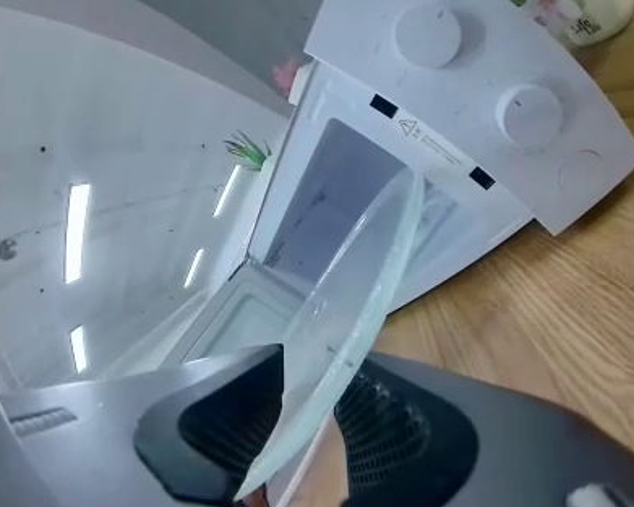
> In terms of distance from the camera, does pixel (x=143, y=337) exceed the label strip near (x=432, y=153)?
yes
> how far is pixel (x=378, y=383) from pixel (x=263, y=88) in real life
Use metres.
2.64 m
> Depth of pixel (x=378, y=383) from the viewer in metres?
0.08 m
